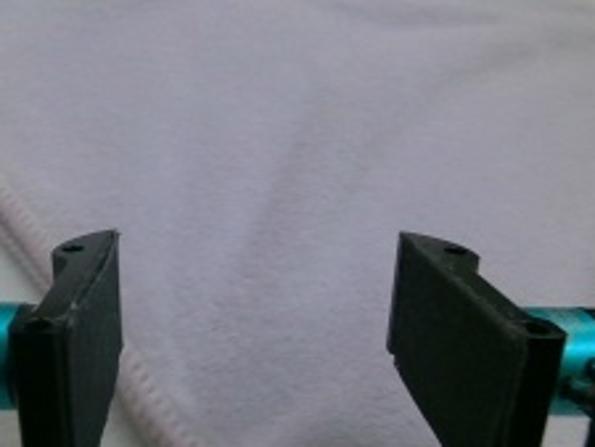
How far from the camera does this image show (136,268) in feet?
0.451

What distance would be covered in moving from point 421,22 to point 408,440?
232 mm

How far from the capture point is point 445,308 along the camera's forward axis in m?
0.088

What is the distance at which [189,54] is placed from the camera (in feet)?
0.705

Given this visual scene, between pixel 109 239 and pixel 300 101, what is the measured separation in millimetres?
136

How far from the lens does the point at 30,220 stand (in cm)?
13.2

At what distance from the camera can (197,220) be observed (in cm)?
15.6

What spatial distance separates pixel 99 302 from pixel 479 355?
52 mm

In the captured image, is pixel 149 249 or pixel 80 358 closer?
pixel 80 358

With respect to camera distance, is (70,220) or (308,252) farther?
(308,252)

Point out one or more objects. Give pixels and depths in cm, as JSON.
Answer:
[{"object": "flat lilac fleece cloth", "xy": [329, 130], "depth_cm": 20.9}]

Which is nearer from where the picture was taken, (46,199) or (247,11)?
(46,199)

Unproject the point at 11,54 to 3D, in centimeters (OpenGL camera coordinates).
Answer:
(-9.5, 5.7, -18.0)

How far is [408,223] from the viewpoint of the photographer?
7.33 inches

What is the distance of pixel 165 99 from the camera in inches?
7.47

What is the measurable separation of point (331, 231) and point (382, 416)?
0.188 ft

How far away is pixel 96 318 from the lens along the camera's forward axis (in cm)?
7.7

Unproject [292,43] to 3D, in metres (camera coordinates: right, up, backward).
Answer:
(-0.003, 0.075, -0.246)
